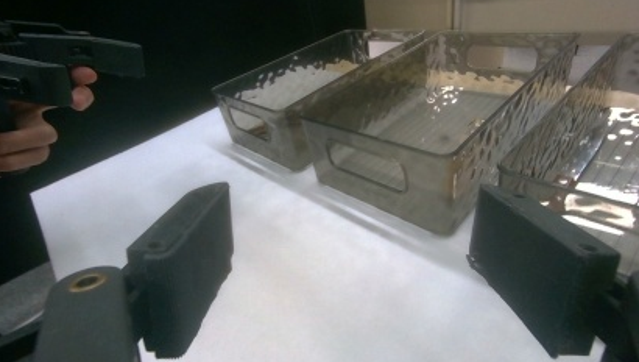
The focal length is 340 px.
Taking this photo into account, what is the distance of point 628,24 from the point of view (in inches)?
44.87

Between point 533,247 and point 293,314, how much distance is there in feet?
0.623

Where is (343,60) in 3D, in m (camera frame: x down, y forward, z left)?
(-0.203, 0.567, -0.040)

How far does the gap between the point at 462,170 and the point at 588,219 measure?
0.254 ft

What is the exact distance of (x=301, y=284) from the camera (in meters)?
0.253

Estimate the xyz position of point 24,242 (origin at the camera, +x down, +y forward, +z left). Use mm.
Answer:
(205, 1126, 985)

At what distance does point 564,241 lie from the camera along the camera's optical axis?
0.067 m

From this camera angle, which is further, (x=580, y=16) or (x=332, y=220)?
(x=580, y=16)

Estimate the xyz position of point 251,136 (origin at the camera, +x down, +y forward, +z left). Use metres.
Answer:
(-0.053, 0.406, 0.081)

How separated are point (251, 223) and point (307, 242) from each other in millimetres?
66

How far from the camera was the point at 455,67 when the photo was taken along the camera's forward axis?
44.8cm

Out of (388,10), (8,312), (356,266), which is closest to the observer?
(356,266)

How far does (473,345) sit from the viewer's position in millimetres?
193

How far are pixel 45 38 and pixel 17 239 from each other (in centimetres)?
120.6

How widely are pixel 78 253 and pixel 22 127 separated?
5.36 inches

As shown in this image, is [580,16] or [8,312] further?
[580,16]

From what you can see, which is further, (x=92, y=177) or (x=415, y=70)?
(x=92, y=177)

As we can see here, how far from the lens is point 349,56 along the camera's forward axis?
0.573 meters

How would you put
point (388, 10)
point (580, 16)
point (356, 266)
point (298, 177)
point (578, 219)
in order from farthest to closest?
point (388, 10), point (580, 16), point (298, 177), point (356, 266), point (578, 219)

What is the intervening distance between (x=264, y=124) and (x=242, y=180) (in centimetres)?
7.0

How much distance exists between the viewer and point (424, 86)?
0.457 m

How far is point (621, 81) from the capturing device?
0.336 m

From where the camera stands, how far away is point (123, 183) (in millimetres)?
439
